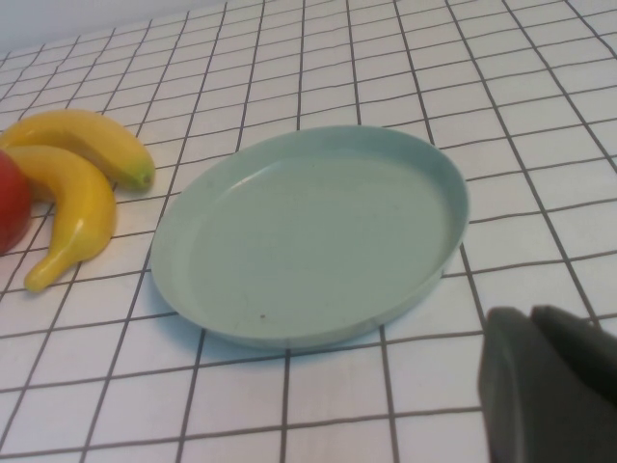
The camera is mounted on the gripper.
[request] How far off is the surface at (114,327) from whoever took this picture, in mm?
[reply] Approximately 323 millimetres.
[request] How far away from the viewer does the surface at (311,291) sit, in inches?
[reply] Approximately 12.1 inches.
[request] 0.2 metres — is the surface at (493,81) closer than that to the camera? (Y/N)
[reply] N.
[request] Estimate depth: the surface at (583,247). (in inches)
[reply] Approximately 11.6 inches.
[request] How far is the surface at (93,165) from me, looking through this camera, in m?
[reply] Approximately 0.411 metres.
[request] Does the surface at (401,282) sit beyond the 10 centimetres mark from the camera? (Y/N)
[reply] Y.
